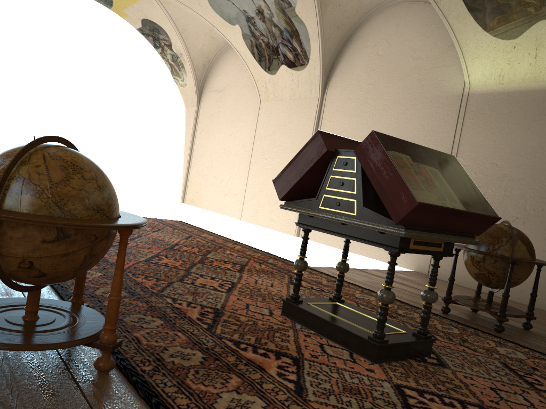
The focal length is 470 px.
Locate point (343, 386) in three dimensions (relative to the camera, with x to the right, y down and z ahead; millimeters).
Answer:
(503, 1243, 3395)

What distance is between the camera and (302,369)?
3593 millimetres

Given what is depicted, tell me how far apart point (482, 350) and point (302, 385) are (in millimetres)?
2661

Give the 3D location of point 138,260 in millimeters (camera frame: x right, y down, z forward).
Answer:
(-1881, 649, 6630)

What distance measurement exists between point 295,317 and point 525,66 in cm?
741

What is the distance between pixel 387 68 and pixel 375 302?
25.0 ft

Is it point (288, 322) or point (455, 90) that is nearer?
point (288, 322)

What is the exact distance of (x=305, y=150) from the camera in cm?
467

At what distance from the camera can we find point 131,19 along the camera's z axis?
19.1 metres

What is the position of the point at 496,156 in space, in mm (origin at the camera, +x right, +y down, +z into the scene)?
(4479, -1148, 9489)

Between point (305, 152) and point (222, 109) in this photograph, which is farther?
point (222, 109)

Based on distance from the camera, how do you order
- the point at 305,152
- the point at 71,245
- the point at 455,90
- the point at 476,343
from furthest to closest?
the point at 455,90, the point at 476,343, the point at 305,152, the point at 71,245

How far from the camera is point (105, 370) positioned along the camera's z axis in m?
2.99

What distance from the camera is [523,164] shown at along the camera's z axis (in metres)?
9.04

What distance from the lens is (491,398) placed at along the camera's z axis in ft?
12.1

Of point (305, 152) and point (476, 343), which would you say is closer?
point (305, 152)

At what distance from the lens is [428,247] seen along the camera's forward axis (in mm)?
4172

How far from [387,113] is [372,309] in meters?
7.16

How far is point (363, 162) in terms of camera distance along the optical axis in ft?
13.3

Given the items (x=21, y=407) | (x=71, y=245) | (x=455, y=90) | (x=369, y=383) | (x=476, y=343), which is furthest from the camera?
(x=455, y=90)

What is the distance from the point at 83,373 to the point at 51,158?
135 cm

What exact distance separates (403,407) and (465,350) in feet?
6.55

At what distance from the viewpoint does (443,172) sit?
4.28 m
